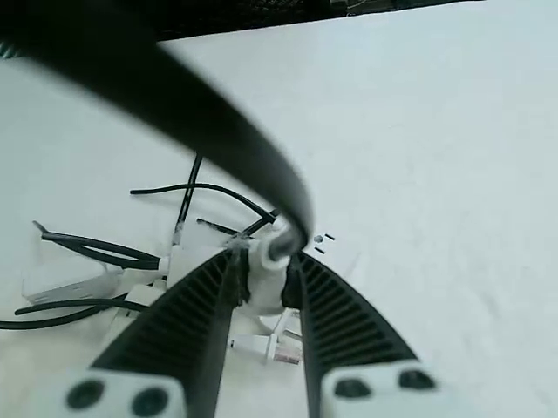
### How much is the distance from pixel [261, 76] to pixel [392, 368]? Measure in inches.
About 13.2 in apart.

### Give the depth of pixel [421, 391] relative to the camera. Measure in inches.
Maybe 2.9 in.

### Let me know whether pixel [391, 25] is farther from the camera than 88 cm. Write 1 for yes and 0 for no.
0

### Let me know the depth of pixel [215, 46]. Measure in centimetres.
Its depth is about 40.6 cm.

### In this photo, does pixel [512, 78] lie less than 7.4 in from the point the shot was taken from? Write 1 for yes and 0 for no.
0

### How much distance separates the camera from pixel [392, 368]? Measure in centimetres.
7.9 cm from the camera.

